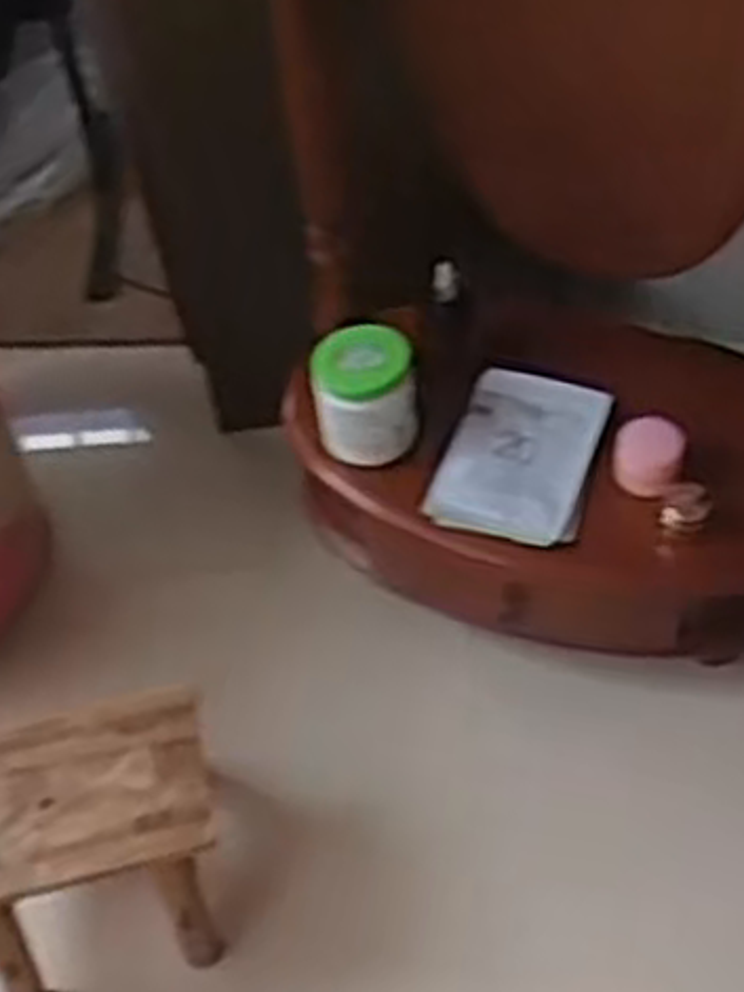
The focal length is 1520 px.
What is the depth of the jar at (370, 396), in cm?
154.1
